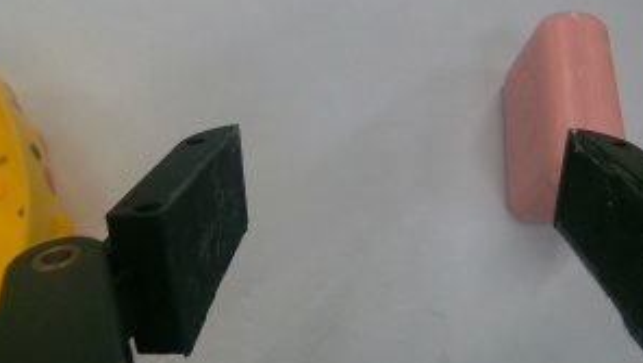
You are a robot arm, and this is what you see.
Say the depth of the pink block at (561, 109). I need it in cm.
Roughly 16.5 centimetres from the viewpoint.
Is it more than 10 centimetres from the camera to the point at (539, 342)?
yes
How much farther off is the point at (394, 120) than the point at (114, 355) in cm?
About 16.2 centimetres.
The point at (550, 90) further away than the point at (122, 48)?
no
what is distance of the point at (474, 148) to the camera
I need it in cm.
Depth: 21.4 centimetres.
